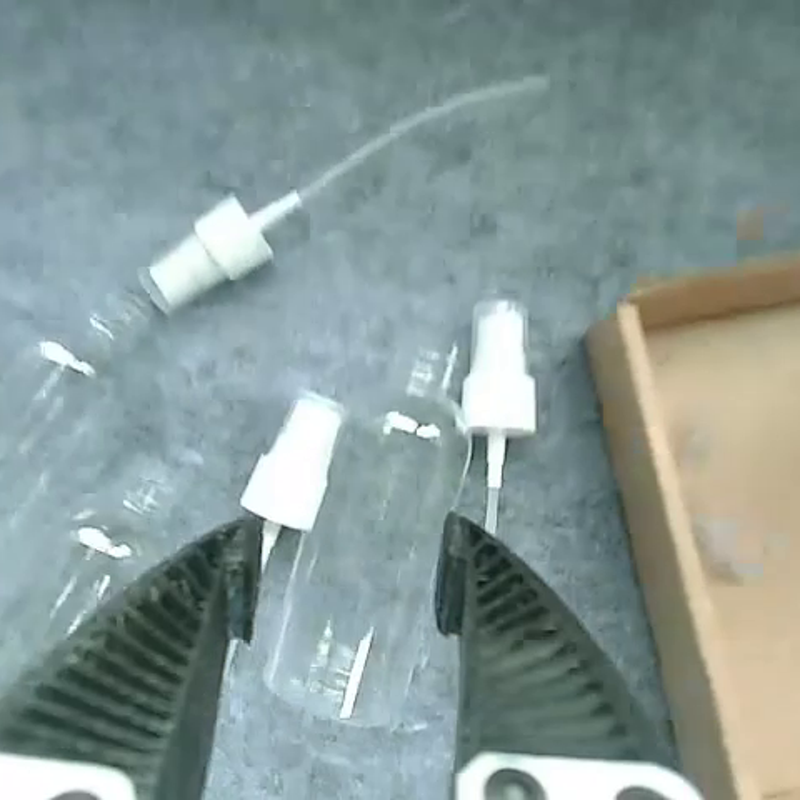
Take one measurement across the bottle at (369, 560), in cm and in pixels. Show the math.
True span ≈ 12.1 cm
Edge pixels: (328, 719), (424, 353)
Span in the image = √((424 - 328)² + (719 - 353)²) = 378 px
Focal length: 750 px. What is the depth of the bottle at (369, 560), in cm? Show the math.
Depth = focal length · true span / span in the image = 750 · 12.1 / 378 = 24.0 cm
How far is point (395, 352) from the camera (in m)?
0.252
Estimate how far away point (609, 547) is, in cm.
23.7
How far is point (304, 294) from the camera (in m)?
0.257
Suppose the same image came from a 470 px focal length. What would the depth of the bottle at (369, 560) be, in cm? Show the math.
Depth = focal length · true span / span in the image = 470 · 12.1 / 378 = 15.0 cm
